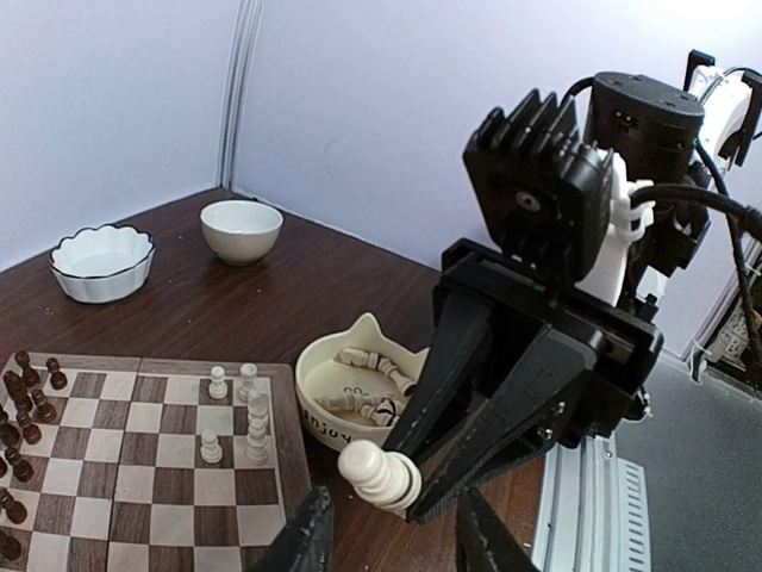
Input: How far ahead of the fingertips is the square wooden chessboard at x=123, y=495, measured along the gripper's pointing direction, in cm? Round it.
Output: 7 centimeters along the approach axis.
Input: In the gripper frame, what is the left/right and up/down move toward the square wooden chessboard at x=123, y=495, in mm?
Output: The gripper should go 185 millimeters to the left and 121 millimeters down.
